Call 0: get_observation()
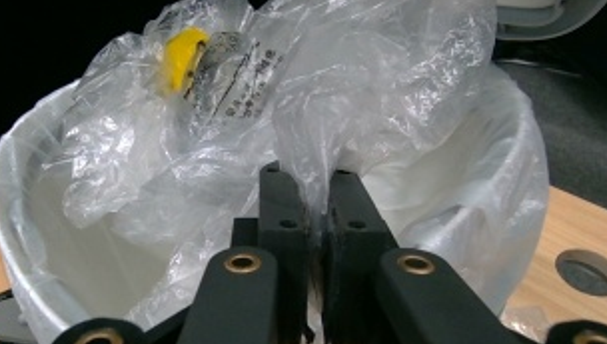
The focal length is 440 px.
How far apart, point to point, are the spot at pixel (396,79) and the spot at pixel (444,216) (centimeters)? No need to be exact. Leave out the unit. 4
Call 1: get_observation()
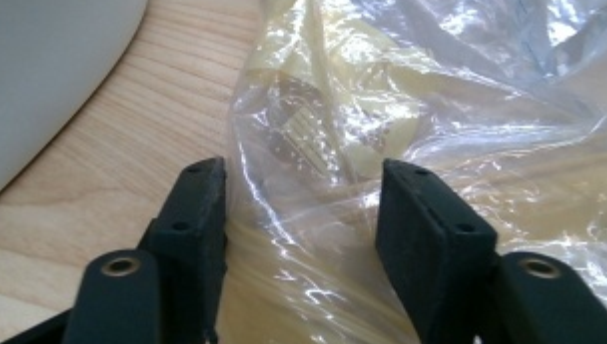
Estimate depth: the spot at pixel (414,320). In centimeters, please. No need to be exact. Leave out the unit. 8
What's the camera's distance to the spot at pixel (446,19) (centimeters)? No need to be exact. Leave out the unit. 13
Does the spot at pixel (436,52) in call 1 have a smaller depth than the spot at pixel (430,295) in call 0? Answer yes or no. No.
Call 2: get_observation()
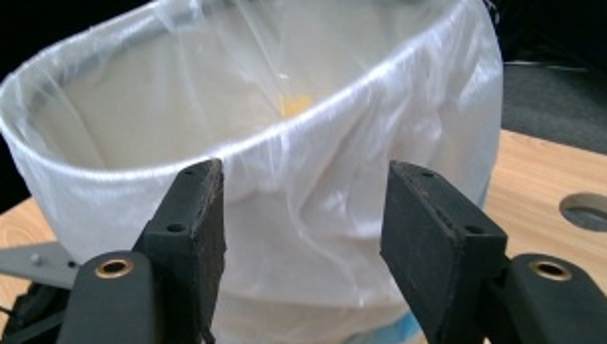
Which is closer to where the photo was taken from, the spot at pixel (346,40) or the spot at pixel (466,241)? spot at pixel (466,241)
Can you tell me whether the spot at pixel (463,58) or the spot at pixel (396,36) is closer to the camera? spot at pixel (463,58)
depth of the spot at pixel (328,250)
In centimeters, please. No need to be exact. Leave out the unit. 15
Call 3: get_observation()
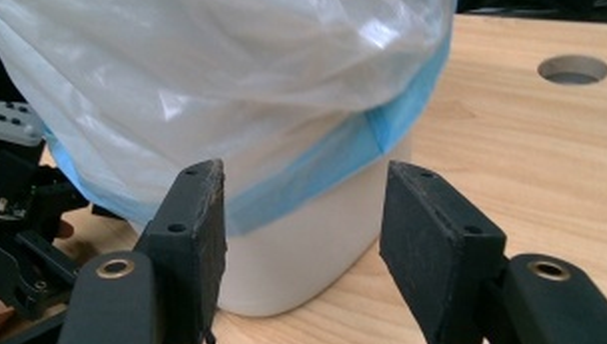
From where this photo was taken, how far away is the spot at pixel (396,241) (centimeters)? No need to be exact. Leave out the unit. 10
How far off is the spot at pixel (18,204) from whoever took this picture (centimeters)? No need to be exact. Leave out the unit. 24
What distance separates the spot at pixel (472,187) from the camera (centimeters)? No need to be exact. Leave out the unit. 30
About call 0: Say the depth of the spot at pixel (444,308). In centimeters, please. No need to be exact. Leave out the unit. 6
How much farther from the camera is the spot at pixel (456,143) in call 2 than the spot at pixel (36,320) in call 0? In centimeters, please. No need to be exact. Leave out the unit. 8
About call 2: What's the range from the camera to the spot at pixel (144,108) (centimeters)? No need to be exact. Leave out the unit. 28
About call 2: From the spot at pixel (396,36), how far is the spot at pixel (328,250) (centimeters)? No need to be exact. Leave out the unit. 14
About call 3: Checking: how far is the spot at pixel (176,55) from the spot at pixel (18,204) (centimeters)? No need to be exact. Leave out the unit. 17
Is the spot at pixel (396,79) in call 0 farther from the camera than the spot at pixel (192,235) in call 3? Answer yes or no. Yes.
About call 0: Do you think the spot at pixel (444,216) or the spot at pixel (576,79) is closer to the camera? spot at pixel (444,216)
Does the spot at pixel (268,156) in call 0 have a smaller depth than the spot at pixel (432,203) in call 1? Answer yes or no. No.
